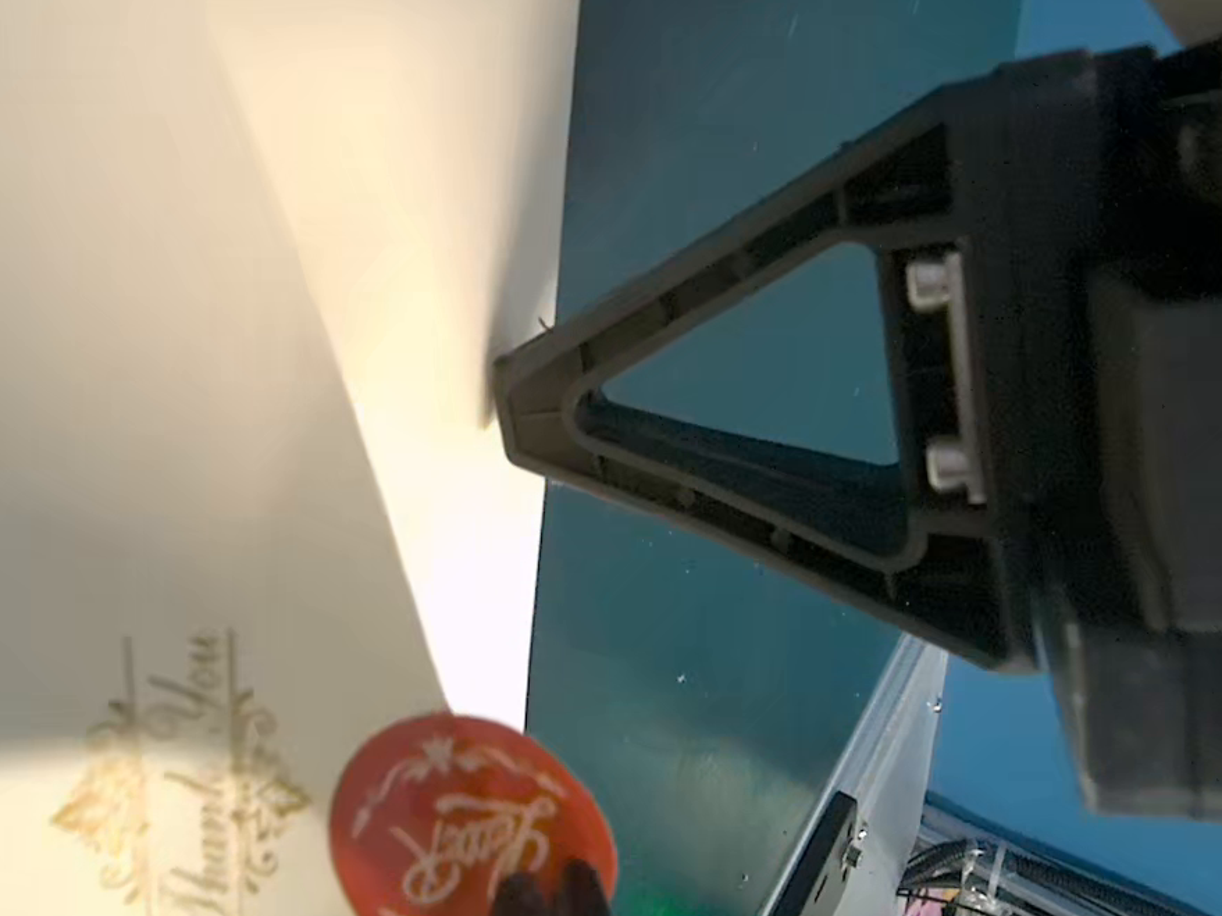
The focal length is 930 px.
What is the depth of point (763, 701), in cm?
32.2
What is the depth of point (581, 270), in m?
0.169
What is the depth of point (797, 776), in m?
0.381
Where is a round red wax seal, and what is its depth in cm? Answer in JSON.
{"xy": [458, 805], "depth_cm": 10.2}
